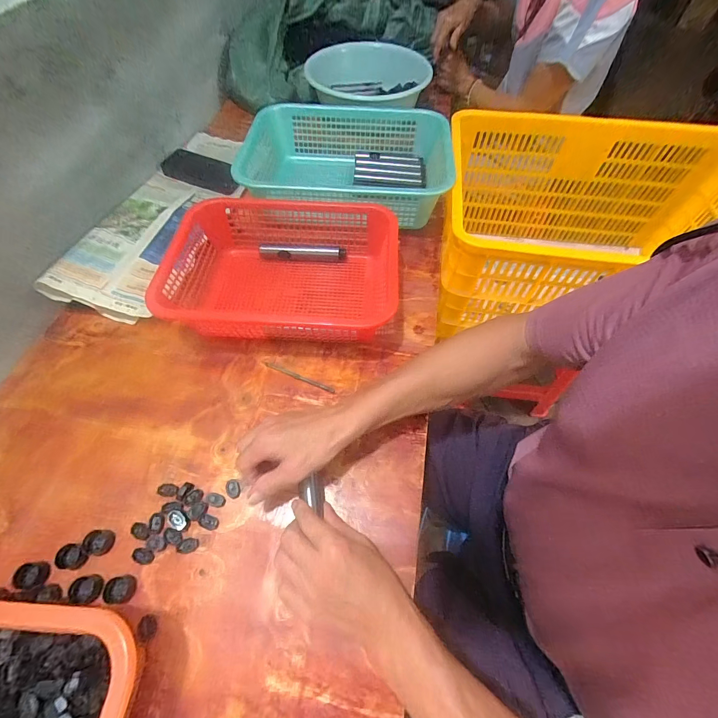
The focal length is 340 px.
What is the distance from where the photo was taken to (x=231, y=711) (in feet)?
1.02

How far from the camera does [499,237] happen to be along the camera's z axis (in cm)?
93.5

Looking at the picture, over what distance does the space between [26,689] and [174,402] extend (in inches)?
11.44

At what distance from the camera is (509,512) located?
394 mm

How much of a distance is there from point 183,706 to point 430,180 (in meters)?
0.90

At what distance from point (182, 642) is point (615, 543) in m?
0.40

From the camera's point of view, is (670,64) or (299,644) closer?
(299,644)

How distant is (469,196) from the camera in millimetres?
875

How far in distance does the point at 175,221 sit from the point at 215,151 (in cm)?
26.2

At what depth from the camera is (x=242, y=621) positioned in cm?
34.5

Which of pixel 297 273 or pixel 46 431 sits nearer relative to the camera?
pixel 46 431

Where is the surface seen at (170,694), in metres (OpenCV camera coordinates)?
(-0.178, 0.317, 0.318)

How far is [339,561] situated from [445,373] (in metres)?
0.22

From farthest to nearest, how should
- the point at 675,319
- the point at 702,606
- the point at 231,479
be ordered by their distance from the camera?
the point at 231,479 > the point at 675,319 > the point at 702,606

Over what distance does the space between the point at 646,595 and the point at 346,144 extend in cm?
85.1

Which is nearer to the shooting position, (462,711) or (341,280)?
(462,711)

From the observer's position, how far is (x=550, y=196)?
83.5cm

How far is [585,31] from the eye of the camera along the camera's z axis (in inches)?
25.08

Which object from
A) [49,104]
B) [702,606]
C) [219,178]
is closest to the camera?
[702,606]

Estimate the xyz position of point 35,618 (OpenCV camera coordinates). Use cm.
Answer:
(-26.6, 21.4, 27.8)

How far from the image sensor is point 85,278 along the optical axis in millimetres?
517

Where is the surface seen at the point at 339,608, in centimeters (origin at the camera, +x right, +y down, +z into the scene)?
(-1.8, 22.6, 30.5)

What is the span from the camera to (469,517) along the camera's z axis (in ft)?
1.67
